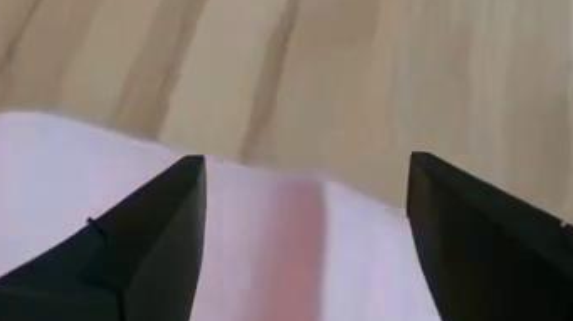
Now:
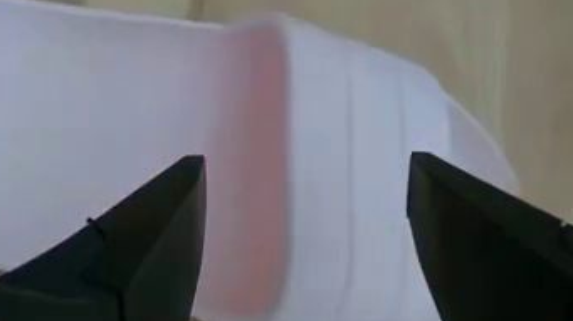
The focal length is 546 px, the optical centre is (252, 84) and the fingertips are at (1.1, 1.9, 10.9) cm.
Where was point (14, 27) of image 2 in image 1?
[107, 154]
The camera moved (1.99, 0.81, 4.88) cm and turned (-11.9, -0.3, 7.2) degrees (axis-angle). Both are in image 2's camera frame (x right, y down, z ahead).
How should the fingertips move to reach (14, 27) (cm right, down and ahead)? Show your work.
Same point in image 1: (107, 154)
Lens distortion: small
Without the rotation = (107, 154) rotated by (11.9, 0.3, -7.2) degrees = (114, 58)
Disparity in x = 114 - 14 = 100 px
Pixels from centre = 114 - 252 = -138 px
Depth = (focal length * move right - pixels from centre * move ahead) / disparity = (546 * 1.99 - (-138) * 4.88) / 100 = (1086.54 - (-673.44)) / 100 = 1759.98 / 100 = 17.6 cm
Right of the camera = (x - centre x) * depth / focal length = (14 - 252) * 17.6 / 546 = -7.7 cm
Down from the camera = (y - centre y) * depth / focal length = (27 - 84) * 17.6 / 546 = -1.8 cm
Offset = (right, down, depth) - fingertips = (-7.7, -1.8, 17.6) - (1.1, 1.9, 10.9) = (-8.8, -3.7, 6.7) cm
Would the fingertips close on that exact spot? no
